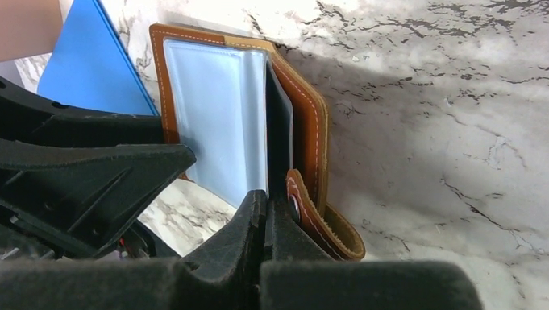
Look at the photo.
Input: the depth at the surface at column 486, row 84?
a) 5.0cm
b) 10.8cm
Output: b)
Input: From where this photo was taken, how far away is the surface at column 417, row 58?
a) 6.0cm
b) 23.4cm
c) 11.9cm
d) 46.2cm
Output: c)
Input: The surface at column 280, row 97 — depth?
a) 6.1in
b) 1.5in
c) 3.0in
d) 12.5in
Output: a)
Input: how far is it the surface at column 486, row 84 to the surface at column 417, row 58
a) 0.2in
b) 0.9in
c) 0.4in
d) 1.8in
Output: b)
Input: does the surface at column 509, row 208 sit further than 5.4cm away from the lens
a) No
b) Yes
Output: b)
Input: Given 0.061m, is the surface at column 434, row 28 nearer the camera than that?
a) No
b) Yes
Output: a)
